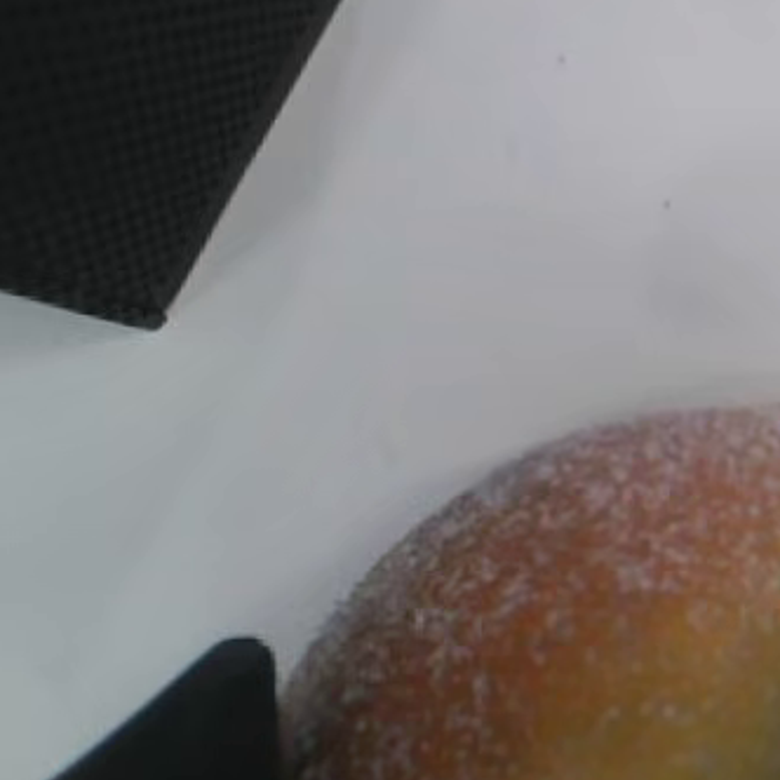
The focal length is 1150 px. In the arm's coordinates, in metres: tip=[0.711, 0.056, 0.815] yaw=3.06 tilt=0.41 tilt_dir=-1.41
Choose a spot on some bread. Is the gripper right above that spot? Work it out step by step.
Bread: pixel (581, 722)
Going straight down, the gripper lands at: (579, 724)
Error right in the picture ≈ 0.001 m
Error up in the picture ≈ 0.003 m
Picture right, in the arm's axes = (cos(yaw), sin(yaw)) = (cos(3.06), sin(3.06)) = (-0.997, 0.082)
Picture up, in the arm's axes = (-sin(yaw), cos(yaw)) = (-0.082, -0.997)
Move = error right × picture right + error up × picture up = 0.001 × (-0.997, 0.082) + 0.003 × (-0.082, -0.997) = (-0.001, -0.003) m
Target = tip + move = (0.711, 0.056) + (-0.001, -0.003) = (0.710, 0.053) m
Length of the move = √((-0.001)² + (-0.003)²) = 0.003 m
Lined up (within 0.02 m)? 0.003 < 0.02, so yes
